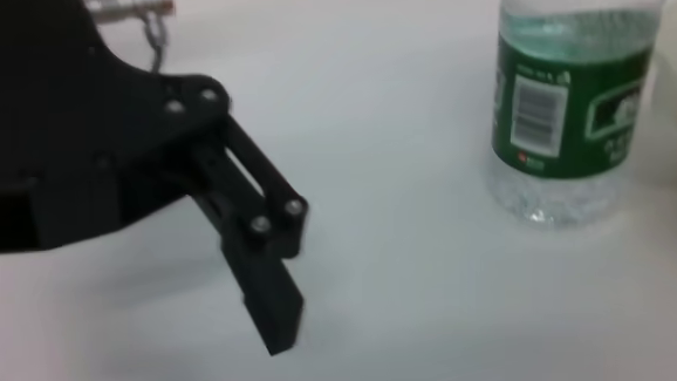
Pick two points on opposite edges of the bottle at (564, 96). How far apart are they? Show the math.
Real size ≈ 5.6 cm
Edge pixels: (495, 91), (640, 102)
Size in the image = √((640 − 495)² + (102 − 91)²) = 145 px
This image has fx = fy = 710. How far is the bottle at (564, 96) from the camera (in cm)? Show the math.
Depth = focal length × real size ÷ size in the image = 710 × 5.6 ÷ 145 = 27.4 cm
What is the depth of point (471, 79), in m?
0.417
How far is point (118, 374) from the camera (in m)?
0.269
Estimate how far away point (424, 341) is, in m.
0.272
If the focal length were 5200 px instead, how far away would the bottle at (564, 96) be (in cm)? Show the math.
Depth = focal length × real size ÷ size in the image = 5200 × 5.6 ÷ 145 = 200.8 cm
